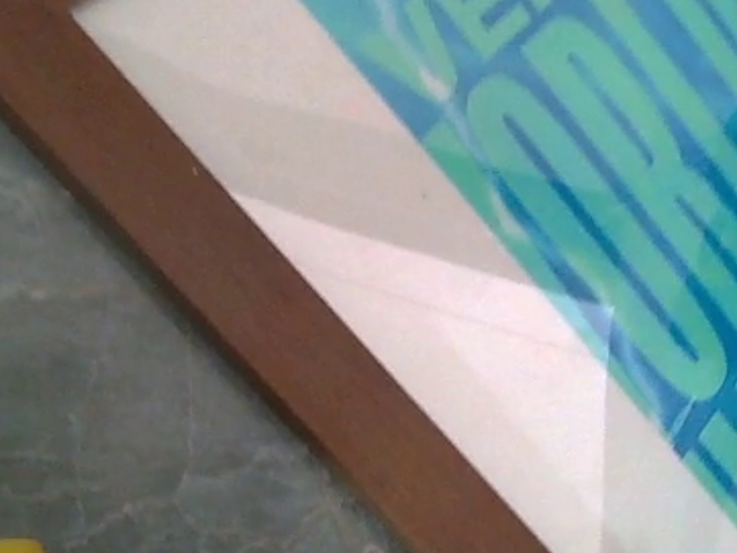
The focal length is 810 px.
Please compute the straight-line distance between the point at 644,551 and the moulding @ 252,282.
I'd say 12.6 centimetres.
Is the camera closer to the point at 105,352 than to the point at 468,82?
yes
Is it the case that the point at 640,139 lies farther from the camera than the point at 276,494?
yes
